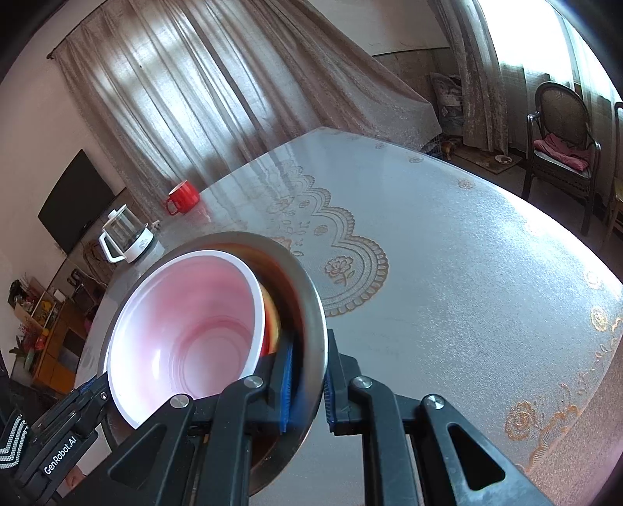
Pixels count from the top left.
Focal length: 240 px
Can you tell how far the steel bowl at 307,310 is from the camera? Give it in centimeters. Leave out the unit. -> 10.3
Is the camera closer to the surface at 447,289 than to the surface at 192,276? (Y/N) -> N
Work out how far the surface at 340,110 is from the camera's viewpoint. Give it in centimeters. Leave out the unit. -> 136.7
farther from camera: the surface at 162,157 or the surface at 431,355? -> surface at 162,157
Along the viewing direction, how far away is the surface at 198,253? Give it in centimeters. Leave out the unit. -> 14.0
